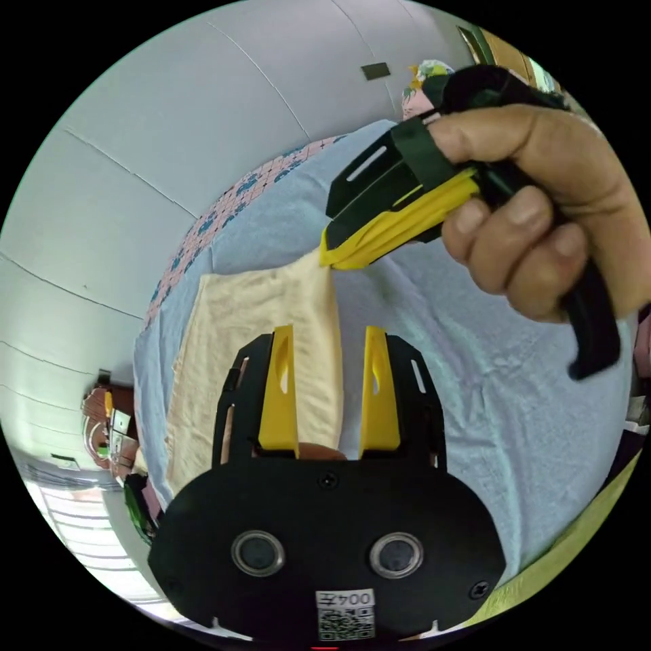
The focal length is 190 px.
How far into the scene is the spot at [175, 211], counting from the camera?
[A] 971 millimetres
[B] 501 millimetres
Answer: [B]
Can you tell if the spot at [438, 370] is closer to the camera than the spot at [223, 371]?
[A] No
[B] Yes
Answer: [B]
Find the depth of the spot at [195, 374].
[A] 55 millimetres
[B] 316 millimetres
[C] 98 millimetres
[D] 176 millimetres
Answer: [B]
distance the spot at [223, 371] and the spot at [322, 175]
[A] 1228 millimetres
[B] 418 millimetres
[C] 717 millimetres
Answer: [B]
